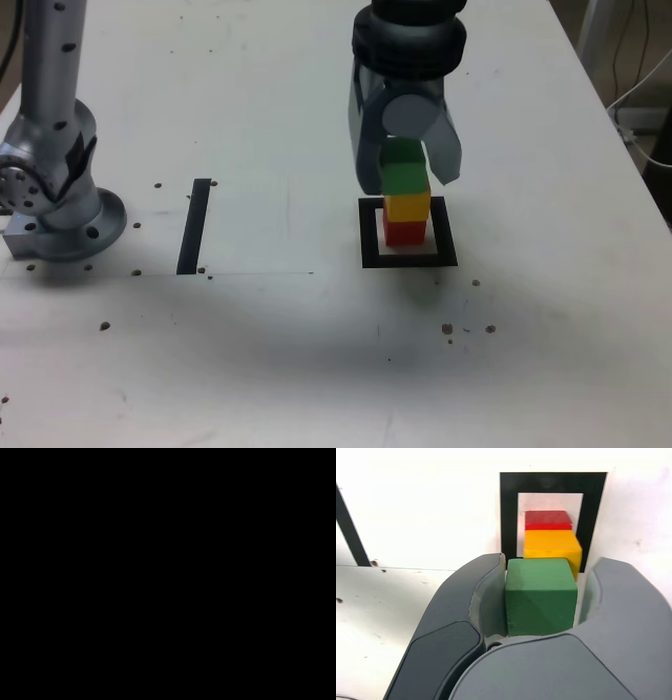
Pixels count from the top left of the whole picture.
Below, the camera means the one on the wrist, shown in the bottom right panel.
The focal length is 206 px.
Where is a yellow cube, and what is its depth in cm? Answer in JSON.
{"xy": [552, 548], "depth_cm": 14.3}
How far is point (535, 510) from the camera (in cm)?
20.7
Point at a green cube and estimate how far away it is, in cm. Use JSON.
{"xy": [541, 595], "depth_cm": 11.4}
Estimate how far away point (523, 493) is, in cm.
19.9
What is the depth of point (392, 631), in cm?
33.1
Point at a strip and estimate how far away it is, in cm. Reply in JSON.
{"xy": [349, 527], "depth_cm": 23.7}
